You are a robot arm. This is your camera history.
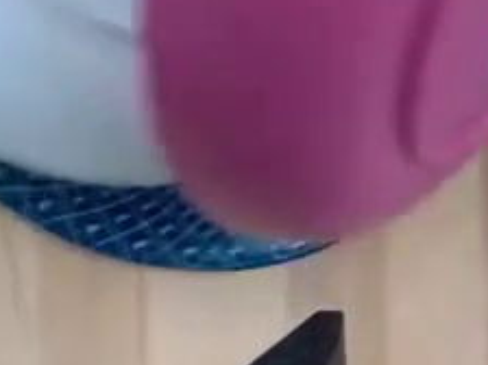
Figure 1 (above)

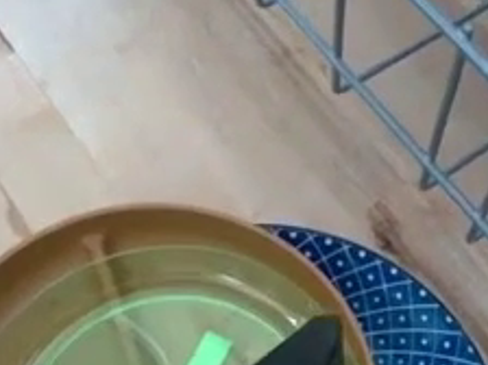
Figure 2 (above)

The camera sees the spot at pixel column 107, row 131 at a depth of 39.1 centimeters.
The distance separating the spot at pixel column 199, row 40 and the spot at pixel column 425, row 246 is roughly 17.5 centimeters.
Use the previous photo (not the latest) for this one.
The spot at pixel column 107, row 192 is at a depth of 23.9 centimeters.
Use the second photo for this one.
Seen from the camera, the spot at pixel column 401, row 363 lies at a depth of 30.7 centimeters.
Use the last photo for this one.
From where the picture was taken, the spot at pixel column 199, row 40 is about 41.5 centimeters away.
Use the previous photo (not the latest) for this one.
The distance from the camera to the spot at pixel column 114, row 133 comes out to 21.9 centimeters.
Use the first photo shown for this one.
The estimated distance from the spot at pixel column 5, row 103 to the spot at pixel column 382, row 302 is 15.2 centimeters.
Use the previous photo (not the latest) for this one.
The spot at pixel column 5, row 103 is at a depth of 21.1 centimeters.
